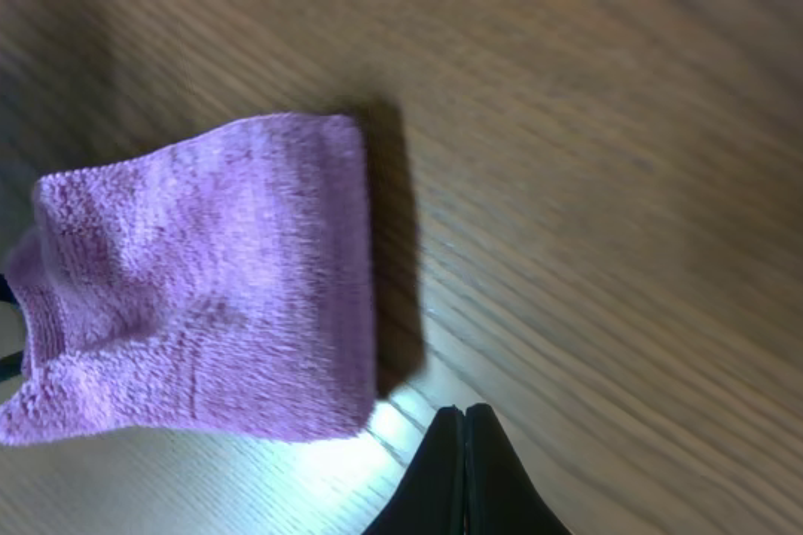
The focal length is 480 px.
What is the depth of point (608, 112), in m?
0.165
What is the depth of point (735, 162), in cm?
15.6
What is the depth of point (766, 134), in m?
0.153
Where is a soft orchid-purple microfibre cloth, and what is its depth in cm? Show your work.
Position in the image: (189, 262)
Edge pixels: (179, 142), (182, 428)
Size in pixels = sqrt((182 - 179)**2 + (428 - 142)**2) = 286 px
Actual size ~ 10.0 cm
Distance = focal length * actual size / size in pixels = 480 * 10.0 / 286 = 16.8 cm
